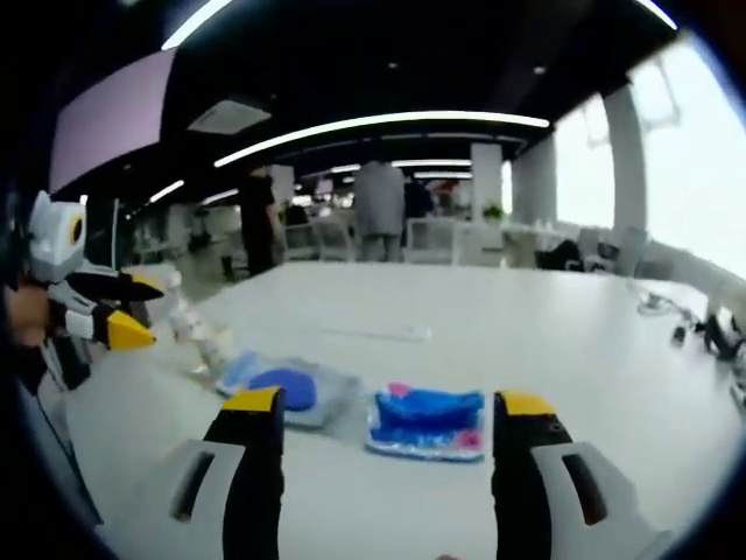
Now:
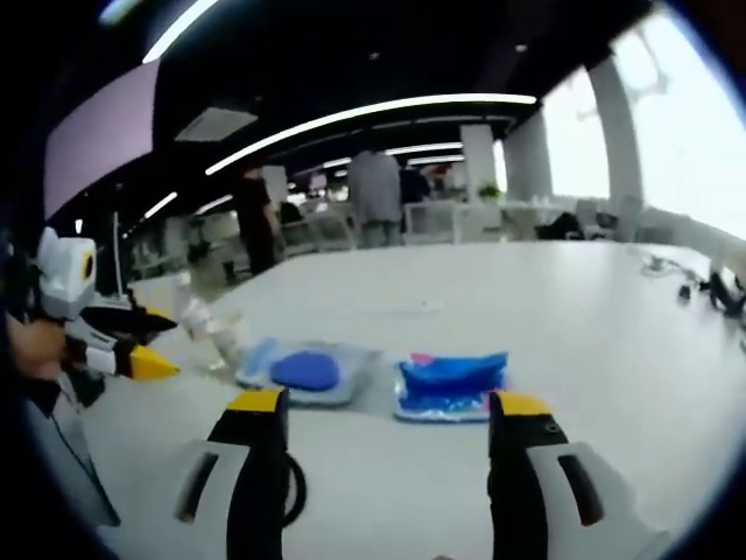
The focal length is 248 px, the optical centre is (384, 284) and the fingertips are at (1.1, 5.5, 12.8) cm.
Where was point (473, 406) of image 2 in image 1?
[446, 444]
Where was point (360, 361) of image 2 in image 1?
[338, 386]
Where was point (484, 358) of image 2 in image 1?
[461, 396]
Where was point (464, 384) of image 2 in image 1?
[438, 421]
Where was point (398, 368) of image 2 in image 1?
[373, 397]
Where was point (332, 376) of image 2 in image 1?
[310, 396]
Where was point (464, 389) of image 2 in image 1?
[438, 426]
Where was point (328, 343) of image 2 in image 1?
[308, 363]
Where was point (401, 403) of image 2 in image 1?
[373, 434]
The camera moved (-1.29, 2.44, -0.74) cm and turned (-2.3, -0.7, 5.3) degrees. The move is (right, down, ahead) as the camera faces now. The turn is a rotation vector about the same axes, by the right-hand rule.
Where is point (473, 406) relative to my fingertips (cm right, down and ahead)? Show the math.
Same point in image 1: (446, 444)
Lens distortion: too large to triangulate
Depth by eye ≈ 23.1 cm
Right of the camera ≈ 9.6 cm
Down from the camera ≈ 13.1 cm
Offset = (right, down, depth) − fingertips = (9.6, 13.1, 23.1) − (1.1, 5.5, 12.8) = (8.5, 7.6, 10.3) cm
Between the fingers? no
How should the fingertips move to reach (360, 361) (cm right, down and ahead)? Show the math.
Same point in image 1: (338, 386)
Lens distortion: too large to triangulate
Depth by eye ≈ 33.2 cm
Right of the camera ≈ -3.3 cm
Down from the camera ≈ 10.7 cm
Offset = (right, down, depth) − fingertips = (-3.3, 10.7, 33.2) − (1.1, 5.5, 12.8) = (-4.4, 5.2, 20.4) cm
Between the fingers? no
